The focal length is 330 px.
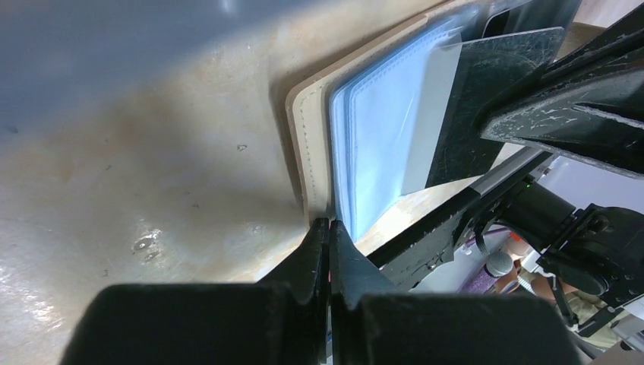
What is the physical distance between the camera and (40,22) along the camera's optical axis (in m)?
0.052

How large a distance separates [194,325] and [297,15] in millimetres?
74

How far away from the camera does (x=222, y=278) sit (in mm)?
132

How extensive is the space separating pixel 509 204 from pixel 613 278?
0.111 metres

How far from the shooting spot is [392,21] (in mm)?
102

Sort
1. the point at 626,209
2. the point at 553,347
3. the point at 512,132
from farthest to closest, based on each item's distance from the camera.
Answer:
the point at 626,209 → the point at 512,132 → the point at 553,347

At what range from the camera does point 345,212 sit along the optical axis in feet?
0.460

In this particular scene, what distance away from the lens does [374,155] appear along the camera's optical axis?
131mm

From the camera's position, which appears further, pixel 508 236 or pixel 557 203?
pixel 508 236

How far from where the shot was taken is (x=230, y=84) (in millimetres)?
81

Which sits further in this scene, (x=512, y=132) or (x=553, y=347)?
(x=512, y=132)

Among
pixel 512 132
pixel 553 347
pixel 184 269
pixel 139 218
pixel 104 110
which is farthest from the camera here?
pixel 512 132

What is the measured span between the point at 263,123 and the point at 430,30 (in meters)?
0.064

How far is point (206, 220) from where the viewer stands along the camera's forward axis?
10.5 centimetres

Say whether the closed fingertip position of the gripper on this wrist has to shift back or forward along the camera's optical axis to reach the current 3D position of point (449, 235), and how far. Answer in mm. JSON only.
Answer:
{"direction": "forward", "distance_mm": 194}

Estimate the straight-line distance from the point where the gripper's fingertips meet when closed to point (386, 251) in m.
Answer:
0.131

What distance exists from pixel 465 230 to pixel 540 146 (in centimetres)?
21.2

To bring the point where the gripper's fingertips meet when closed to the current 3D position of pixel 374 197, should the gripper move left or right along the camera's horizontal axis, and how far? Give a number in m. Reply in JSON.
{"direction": "right", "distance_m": 0.022}

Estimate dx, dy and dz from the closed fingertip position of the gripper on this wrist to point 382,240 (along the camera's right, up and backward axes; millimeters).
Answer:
(38, -21, -78)

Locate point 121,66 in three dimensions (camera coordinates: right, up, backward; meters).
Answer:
(-0.040, 0.023, -0.063)

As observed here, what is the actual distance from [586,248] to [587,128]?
0.757 ft

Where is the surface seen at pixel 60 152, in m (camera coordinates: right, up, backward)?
(-0.054, 0.006, -0.066)

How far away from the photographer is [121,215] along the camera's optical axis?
0.276 ft

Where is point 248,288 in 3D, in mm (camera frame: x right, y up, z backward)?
(-8, -11, -33)

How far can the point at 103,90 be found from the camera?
6.4 cm

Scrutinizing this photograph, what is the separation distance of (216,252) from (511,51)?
13.5 cm

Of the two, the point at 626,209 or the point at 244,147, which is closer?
the point at 244,147
